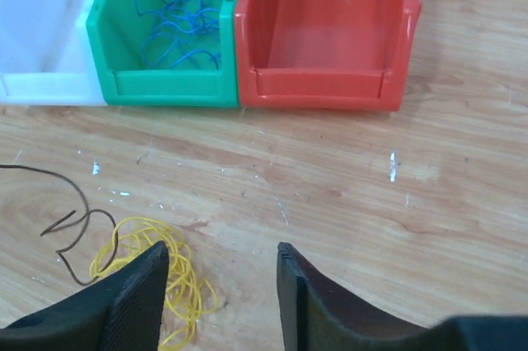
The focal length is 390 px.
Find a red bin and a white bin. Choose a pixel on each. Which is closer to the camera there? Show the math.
Red bin: pixel (322, 39), depth ~ 34.1 cm
White bin: pixel (28, 30), depth ~ 38.2 cm
Compare the depths: 34.1 < 38.2
Closer: red bin
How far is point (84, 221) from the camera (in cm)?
33.3
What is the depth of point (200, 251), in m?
0.300
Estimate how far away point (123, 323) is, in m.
0.088
